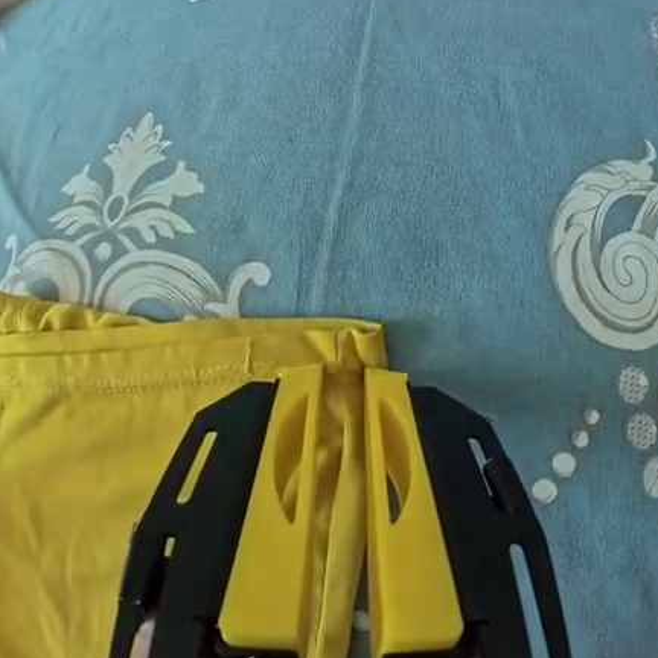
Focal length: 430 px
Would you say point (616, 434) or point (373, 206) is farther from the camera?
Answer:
Point (373, 206)
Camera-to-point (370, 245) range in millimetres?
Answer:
Approximately 218 millimetres
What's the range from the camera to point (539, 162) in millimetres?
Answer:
Approximately 205 millimetres
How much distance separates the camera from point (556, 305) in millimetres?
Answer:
Approximately 188 millimetres
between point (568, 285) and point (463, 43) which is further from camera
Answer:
Point (463, 43)
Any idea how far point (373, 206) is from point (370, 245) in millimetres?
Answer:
Approximately 23 millimetres
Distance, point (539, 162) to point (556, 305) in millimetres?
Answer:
Approximately 80 millimetres
